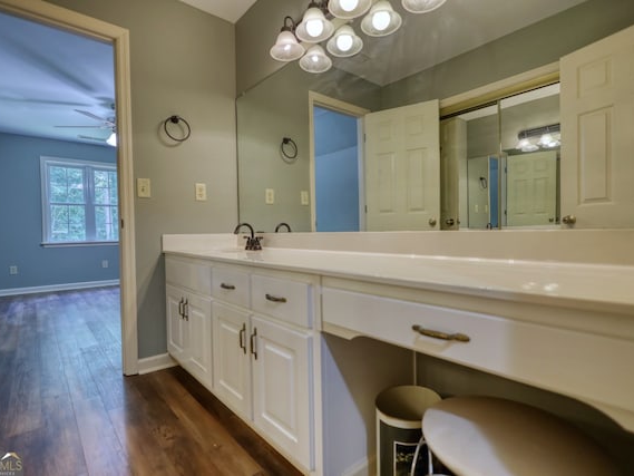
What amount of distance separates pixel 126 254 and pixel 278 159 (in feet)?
3.77

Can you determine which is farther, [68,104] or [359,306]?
[68,104]

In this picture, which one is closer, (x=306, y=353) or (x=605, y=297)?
(x=605, y=297)

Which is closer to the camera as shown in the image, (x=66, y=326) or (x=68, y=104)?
(x=66, y=326)

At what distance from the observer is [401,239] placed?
53.0 inches

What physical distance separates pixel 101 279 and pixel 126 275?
13.4ft

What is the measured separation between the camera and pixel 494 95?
118 centimetres

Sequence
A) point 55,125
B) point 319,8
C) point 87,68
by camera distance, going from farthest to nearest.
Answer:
point 55,125 > point 87,68 > point 319,8

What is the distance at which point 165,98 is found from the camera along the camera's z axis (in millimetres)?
2102

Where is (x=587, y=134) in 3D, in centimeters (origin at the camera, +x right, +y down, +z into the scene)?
(79, -30, 94)

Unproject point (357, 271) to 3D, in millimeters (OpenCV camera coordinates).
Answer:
(114, 96, 917)

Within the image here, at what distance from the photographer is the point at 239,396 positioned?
1356 mm

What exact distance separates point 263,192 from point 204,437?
1.51 meters

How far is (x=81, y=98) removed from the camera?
3505mm

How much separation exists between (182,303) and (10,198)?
4520 mm

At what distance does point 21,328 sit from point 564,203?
4.09 metres

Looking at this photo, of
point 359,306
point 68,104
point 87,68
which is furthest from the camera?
point 68,104

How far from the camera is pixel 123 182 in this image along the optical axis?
1.93 m

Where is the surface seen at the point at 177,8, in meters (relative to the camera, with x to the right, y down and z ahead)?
(-0.96, -1.57, 2.15)

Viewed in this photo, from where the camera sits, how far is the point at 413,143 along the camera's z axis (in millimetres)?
1389

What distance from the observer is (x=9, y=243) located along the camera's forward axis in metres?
4.45

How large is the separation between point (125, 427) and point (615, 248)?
195 centimetres

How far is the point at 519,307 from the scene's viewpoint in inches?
24.3
